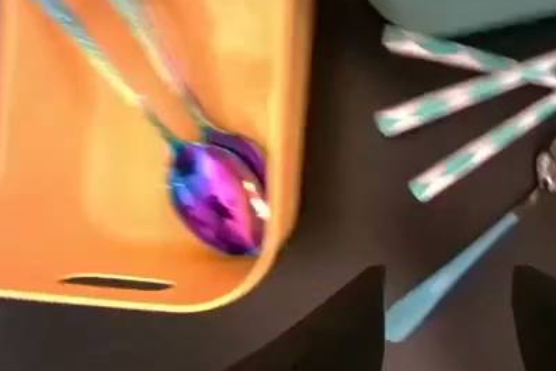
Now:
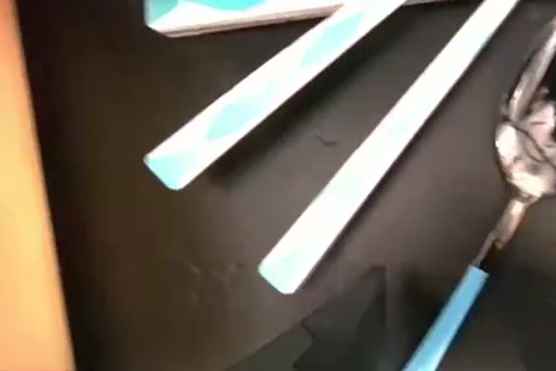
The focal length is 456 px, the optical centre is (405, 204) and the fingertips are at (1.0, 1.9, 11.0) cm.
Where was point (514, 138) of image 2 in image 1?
[549, 160]
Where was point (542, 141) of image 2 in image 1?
out of view
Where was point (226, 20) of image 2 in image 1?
[428, 55]
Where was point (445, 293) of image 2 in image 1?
[493, 221]
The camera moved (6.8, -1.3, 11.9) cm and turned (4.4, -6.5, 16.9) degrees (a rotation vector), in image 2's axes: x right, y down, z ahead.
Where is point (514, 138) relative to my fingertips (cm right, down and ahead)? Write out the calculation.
Same point in image 1: (549, 160)
Lens distortion: small
Without the rotation = (549, 160) rotated by (-4.4, 6.5, -16.9) degrees = (591, 145)
Disparity in x = 591 - 514 = 77 px
Pixels from centre = 591 - 405 = 186 px
Depth = (focal length * move right - pixels from centre * move ahead) / disparity = (456 * 6.8 - 186 * 11.9) / 77 = (3100.8 - 2213.4) / 77 = 887.4 / 77 = 11.5 cm
Right of the camera = (x - centre x) * depth / focal length = (514 - 405) * 11.5 / 456 = 2.7 cm
Down from the camera = (y - centre y) * depth / focal length = (138 - 204) * 11.5 / 456 = -1.7 cm
From the fingertips = (right, down, depth) - fingertips = (2.7, -1.7, 11.5) - (1.0, 1.9, 11.0) = (1.7, -3.6, 0.5) cm
Would the fingertips close on that exact spot? no
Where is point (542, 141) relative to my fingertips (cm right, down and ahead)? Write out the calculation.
Same point in image 1: out of view, so can't triangulate
Depth ~ 10.8 cm
Right of the camera = (x - centre x) * depth / focal length = (542 - 405) * 10.8 / 456 = 3.2 cm
Down from the camera = (y - centre y) * depth / focal length = (141 - 204) * 10.8 / 456 = -1.5 cm
From the fingertips = (right, down, depth) - fingertips = (3.2, -1.5, 10.8) - (1.0, 1.9, 11.0) = (2.2, -3.4, -0.2) cm
Would the fingertips close on that exact spot? no
